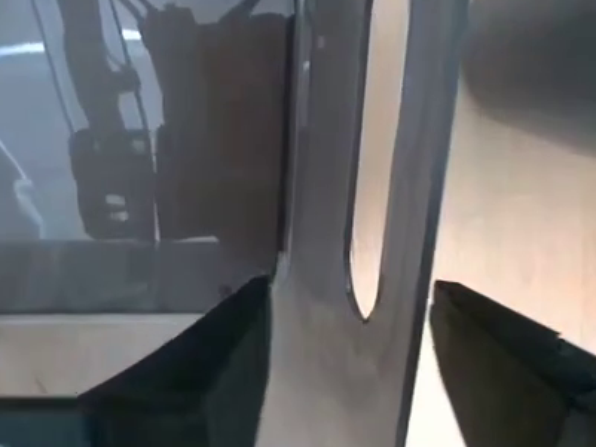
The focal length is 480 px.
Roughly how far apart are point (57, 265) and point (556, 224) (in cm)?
14.9

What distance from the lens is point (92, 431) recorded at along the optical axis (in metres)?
0.04

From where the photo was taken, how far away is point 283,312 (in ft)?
0.48

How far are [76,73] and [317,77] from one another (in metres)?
0.06

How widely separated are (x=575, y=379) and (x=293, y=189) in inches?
3.46

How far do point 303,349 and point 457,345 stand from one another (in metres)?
0.06

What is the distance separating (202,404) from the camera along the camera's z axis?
0.06 meters

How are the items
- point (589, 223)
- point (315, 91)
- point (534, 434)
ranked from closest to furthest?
1. point (534, 434)
2. point (315, 91)
3. point (589, 223)

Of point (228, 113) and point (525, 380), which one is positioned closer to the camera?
point (525, 380)

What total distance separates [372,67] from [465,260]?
0.07 m

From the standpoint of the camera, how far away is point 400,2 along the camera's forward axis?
12.4cm

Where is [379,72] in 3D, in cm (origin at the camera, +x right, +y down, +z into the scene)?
(2.2, -4.1, 13.0)

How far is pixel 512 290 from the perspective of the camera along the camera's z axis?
155mm

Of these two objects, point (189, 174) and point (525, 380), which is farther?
point (189, 174)

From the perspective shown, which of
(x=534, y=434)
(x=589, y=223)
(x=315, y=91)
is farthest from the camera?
(x=589, y=223)

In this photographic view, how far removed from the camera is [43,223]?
0.13 metres

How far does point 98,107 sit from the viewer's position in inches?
4.86

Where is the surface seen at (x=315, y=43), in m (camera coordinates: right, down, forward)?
(0.005, -0.046, 0.122)

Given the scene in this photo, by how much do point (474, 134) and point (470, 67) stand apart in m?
0.02

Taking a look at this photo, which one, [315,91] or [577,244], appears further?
[577,244]

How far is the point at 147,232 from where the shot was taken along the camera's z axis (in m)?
0.13

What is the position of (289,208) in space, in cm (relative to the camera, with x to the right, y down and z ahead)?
(-0.2, -0.4, 13.7)

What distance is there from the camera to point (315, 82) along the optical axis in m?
0.12
